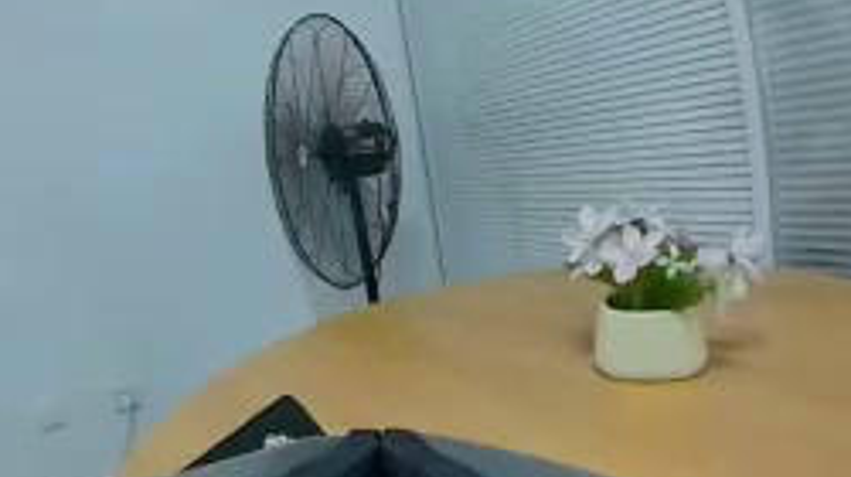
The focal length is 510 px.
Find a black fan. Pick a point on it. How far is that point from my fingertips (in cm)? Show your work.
Where the fingertips would meet: at (348, 420), depth ≈ 10.7 cm
Black fan: at (328, 120), depth ≈ 145.8 cm
Forward = object depth - fingertip depth = 145.8 - 10.7 = 135.1 cm
Right of the fingertips ≈ -14.0 cm
Down from the fingertips ≈ -21.6 cm
Total distance = √(forward² + right² + down²) = √(135.1² + (-14.0)² + (-21.6)²) = 137.5 cm
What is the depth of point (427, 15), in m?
1.598
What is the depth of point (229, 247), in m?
1.644
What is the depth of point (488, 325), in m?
0.749
